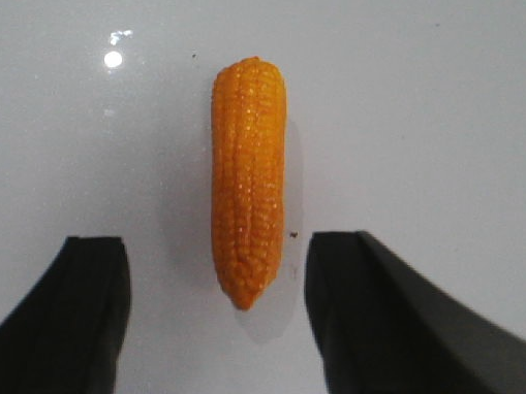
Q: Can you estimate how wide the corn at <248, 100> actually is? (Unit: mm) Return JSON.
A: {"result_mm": 38}
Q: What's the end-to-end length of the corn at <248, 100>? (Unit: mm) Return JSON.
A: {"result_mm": 136}
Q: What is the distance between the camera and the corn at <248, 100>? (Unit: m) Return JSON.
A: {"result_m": 0.277}
